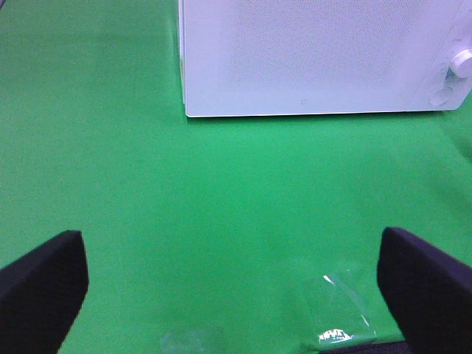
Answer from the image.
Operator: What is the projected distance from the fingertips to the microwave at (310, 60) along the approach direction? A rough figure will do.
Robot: 40cm
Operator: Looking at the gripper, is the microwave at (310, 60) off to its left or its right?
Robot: right
